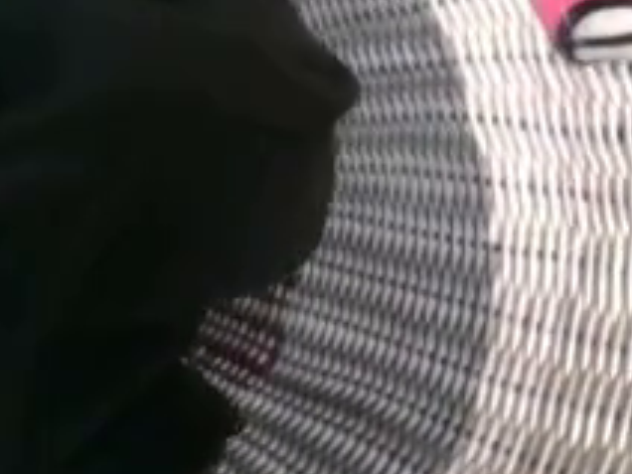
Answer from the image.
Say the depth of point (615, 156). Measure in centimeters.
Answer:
43.3 centimeters
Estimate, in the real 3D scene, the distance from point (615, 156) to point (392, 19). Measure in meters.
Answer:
0.130 meters
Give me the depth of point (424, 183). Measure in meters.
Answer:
0.533 meters
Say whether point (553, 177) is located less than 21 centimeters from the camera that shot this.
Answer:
no
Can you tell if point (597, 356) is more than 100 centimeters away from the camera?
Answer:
no
